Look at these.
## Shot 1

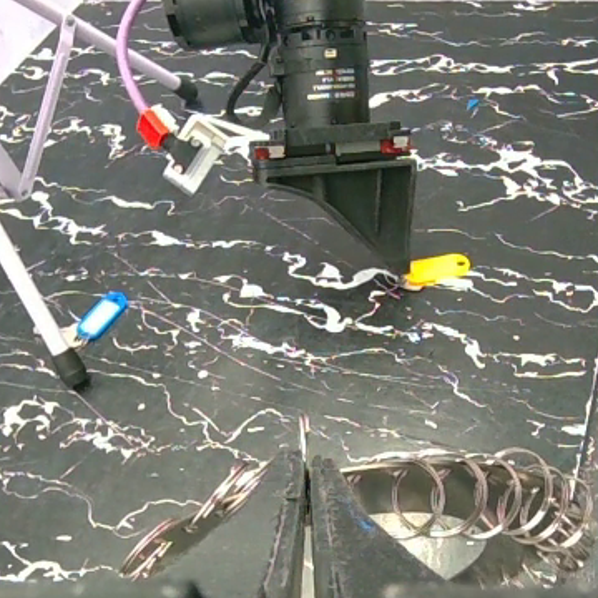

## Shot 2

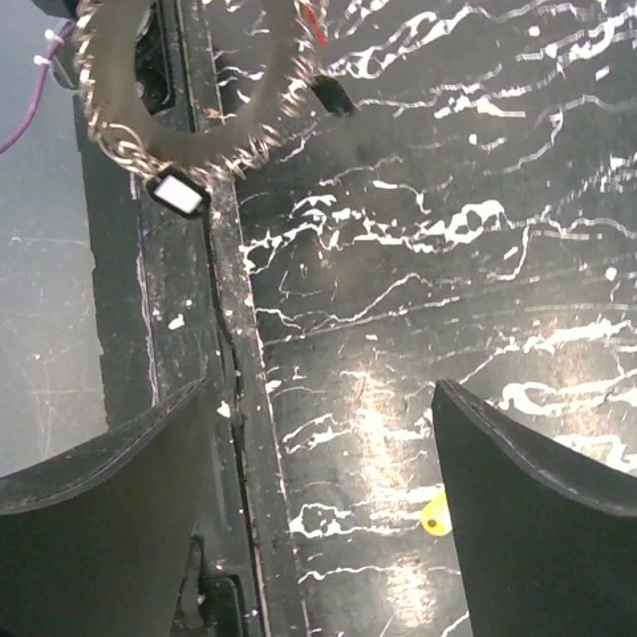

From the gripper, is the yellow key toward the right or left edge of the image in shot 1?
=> right
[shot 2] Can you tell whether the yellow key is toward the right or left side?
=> right
